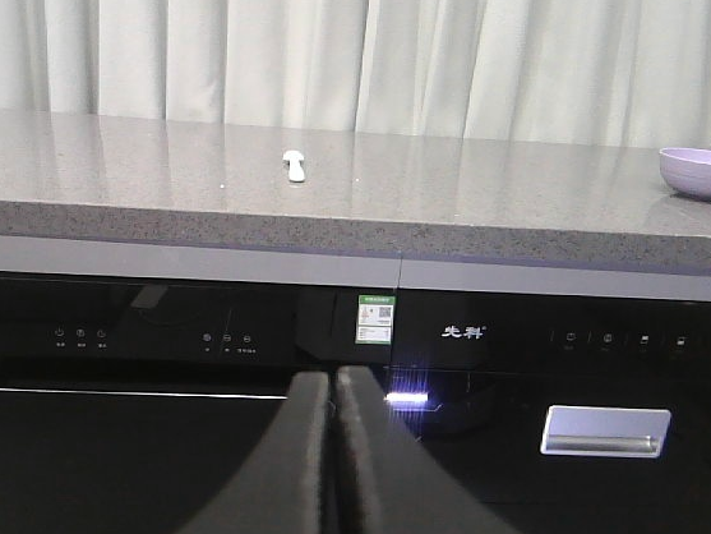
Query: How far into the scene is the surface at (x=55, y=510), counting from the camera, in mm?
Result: 840
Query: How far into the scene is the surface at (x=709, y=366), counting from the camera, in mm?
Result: 834
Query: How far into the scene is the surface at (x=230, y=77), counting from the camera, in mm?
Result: 1259
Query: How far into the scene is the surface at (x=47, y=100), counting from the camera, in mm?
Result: 1293
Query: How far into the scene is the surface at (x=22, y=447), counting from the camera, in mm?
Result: 801
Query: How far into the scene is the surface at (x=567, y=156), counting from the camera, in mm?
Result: 1192
